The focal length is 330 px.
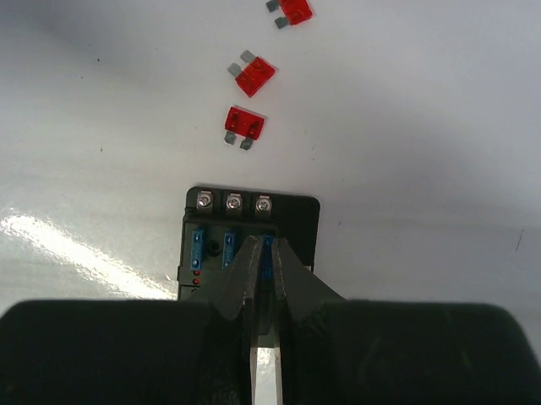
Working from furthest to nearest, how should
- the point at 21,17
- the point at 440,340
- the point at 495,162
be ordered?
the point at 495,162 > the point at 21,17 > the point at 440,340

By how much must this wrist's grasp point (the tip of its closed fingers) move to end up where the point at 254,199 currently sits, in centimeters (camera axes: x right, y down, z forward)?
(-0.4, -2.1, 2.6)

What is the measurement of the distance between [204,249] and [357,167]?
9.2 cm

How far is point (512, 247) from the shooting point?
19.4 cm

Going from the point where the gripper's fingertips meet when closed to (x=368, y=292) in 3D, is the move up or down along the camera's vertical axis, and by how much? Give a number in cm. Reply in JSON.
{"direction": "down", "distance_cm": 3.2}

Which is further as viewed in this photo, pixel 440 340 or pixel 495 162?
pixel 495 162

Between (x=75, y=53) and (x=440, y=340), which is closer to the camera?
(x=440, y=340)

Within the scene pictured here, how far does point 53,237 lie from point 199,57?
0.122m

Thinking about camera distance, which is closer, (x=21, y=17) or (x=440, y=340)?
(x=440, y=340)

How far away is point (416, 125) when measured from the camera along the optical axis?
7.17 inches

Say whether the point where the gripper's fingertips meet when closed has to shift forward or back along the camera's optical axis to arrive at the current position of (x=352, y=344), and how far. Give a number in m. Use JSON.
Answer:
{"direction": "back", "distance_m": 0.116}

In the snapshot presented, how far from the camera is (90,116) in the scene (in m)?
0.169

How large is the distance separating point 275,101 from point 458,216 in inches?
4.83

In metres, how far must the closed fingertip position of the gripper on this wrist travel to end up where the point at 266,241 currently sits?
0.018

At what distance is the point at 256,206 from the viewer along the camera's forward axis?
173mm

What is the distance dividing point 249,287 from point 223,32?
13.8 centimetres

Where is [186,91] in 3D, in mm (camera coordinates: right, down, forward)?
(-45, -59, 171)

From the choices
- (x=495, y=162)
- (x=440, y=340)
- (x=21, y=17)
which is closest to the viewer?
(x=440, y=340)

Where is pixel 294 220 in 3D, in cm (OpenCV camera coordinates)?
(1.2, 0.9, 17.9)

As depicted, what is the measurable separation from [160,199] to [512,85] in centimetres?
20.4

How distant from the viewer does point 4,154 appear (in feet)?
0.550

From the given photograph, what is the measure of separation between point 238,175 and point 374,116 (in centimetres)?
8.0

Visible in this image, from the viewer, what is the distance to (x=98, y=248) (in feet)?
0.577

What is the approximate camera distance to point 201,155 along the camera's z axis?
0.175 m

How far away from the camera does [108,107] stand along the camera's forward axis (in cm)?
16.9

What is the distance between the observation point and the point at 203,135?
0.174 m

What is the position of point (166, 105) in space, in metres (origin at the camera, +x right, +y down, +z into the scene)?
(-0.055, -0.052, 0.171)
